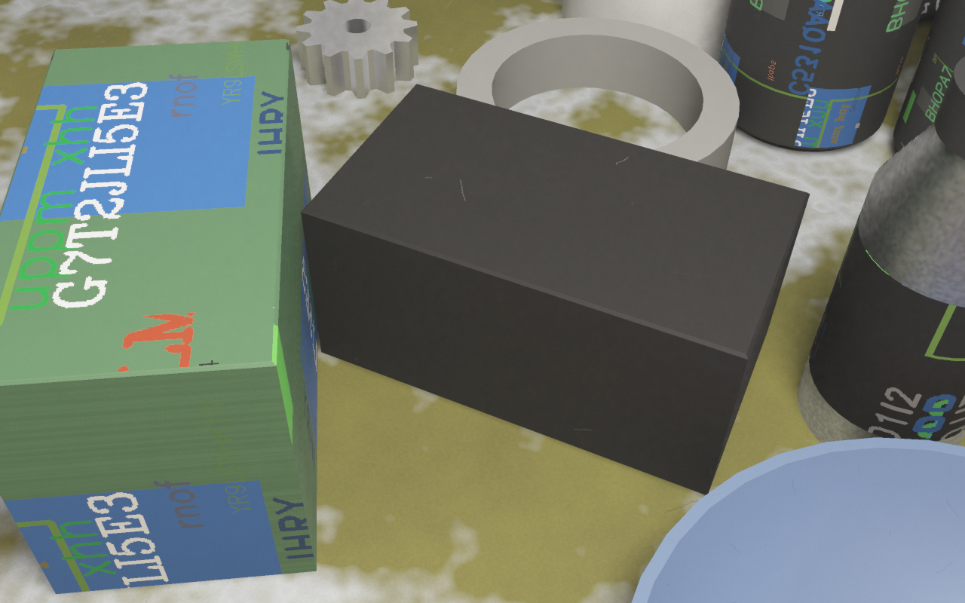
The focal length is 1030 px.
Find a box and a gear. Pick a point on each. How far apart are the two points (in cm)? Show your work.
Box: pixel (160, 319), depth ≈ 21.3 cm
Gear: pixel (358, 47), depth ≈ 40.1 cm
Gap in the image plane ≈ 10.4 cm
Depth gap = 40.1 − 21.3 = 18.8 cm
Straight-line distance = √(gap in the image plane² + depth gap²) = √(10.4² + 18.8²) = 21.5 cm
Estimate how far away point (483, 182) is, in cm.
28.3
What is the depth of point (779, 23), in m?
0.355
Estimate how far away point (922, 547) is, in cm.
25.1
